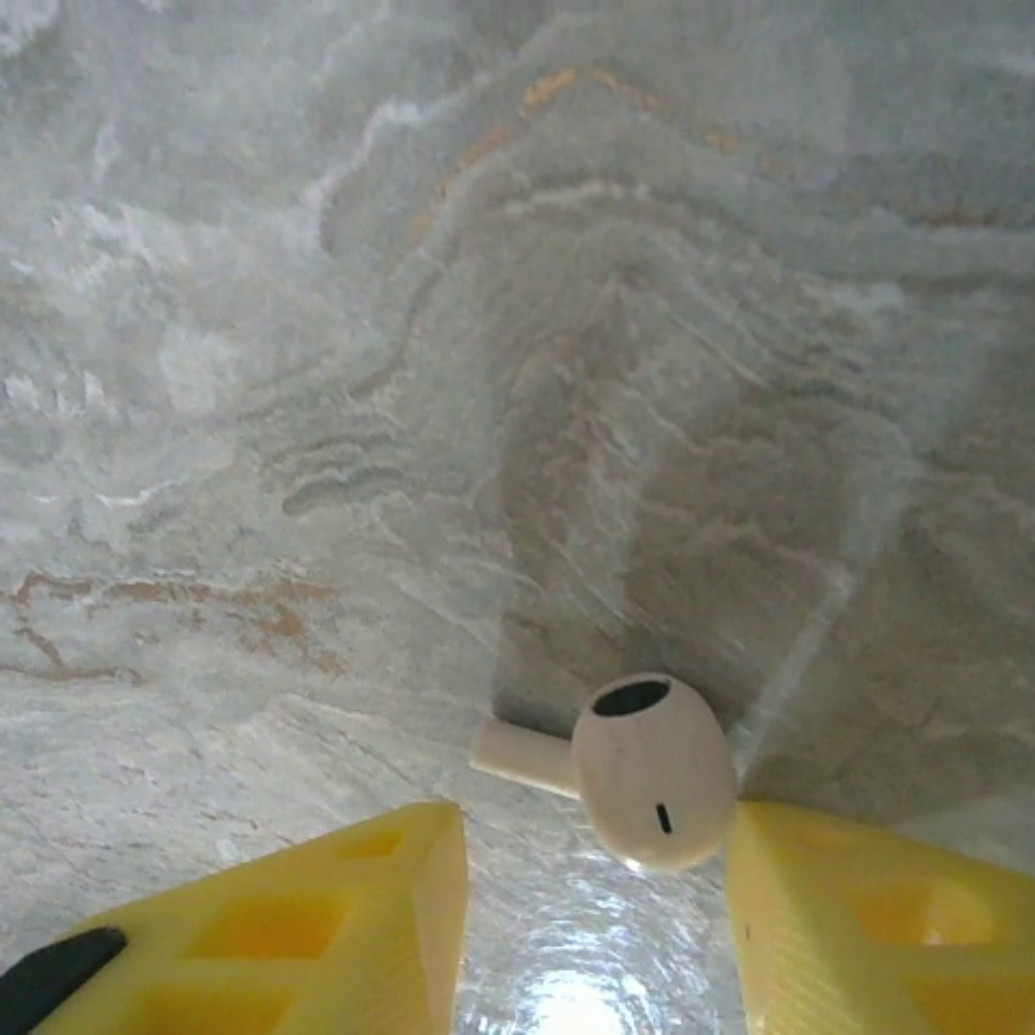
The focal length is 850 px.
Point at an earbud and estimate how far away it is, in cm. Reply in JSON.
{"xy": [643, 760], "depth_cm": 8.2}
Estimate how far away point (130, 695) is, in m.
0.12
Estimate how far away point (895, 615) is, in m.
0.07
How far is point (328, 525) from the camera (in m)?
0.09
